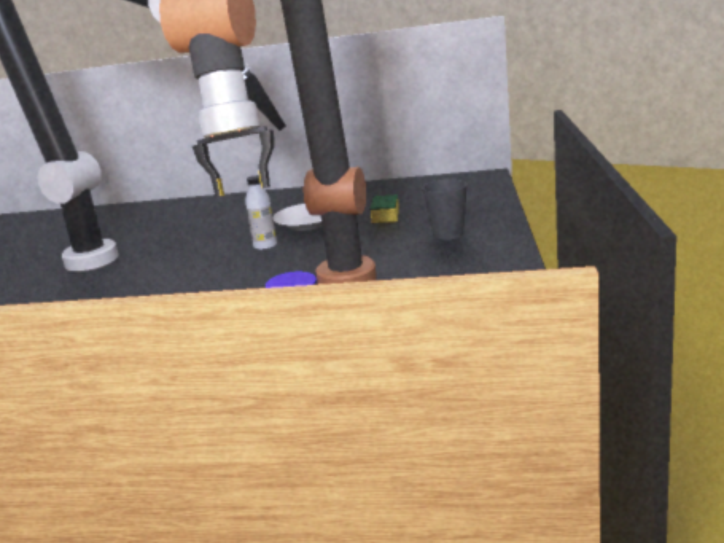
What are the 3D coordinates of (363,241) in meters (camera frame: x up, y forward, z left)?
(0.064, 1.465, -0.003)

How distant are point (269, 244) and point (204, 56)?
712 millimetres

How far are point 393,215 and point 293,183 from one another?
471 millimetres

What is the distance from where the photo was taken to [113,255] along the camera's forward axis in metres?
1.52

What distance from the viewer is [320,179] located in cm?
117.2

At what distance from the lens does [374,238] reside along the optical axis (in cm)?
147.5

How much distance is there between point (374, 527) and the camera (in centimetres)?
102.6

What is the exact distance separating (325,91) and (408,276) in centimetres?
36.6

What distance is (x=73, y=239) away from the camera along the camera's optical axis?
4.880ft

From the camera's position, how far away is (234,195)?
6.277 ft

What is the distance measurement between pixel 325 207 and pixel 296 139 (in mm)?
739

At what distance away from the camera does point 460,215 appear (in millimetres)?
1403

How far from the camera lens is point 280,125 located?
1.26 m

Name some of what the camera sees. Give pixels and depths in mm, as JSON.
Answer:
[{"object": "bottle", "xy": [260, 214], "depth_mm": 1464}, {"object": "sponge", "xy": [384, 209], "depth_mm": 1545}]

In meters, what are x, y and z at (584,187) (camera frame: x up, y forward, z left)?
(0.173, 1.462, -0.452)
